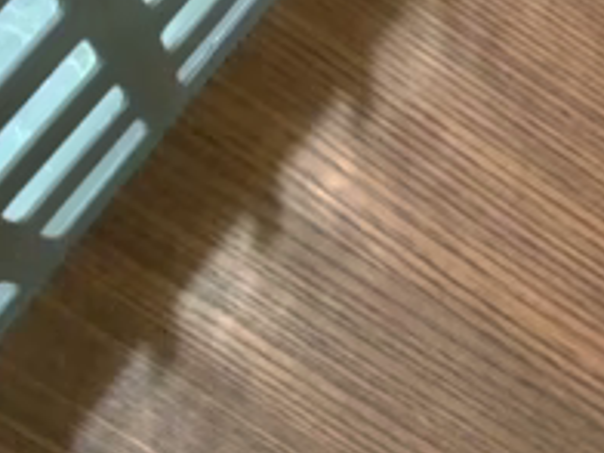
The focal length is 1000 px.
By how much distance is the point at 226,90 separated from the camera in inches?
9.62

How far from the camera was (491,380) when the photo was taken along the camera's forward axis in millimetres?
225

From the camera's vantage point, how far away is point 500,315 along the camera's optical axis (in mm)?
227

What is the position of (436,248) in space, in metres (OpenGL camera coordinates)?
(0.032, -0.005, -0.232)

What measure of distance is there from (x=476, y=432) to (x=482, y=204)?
52 millimetres

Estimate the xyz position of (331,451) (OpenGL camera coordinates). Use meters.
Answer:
(0.007, -0.050, -0.226)

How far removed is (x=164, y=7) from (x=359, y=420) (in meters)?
0.100

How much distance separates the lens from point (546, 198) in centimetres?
23.1

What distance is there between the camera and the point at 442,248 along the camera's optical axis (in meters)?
0.232

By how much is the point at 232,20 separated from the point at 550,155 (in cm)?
7.9

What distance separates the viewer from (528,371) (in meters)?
0.224

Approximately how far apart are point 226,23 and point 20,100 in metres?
0.074

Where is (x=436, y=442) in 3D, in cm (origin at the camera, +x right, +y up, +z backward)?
(3.0, -4.8, -22.4)

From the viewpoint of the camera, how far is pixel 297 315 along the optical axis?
23.3 centimetres

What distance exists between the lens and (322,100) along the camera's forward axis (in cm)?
24.2

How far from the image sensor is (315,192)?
238 mm
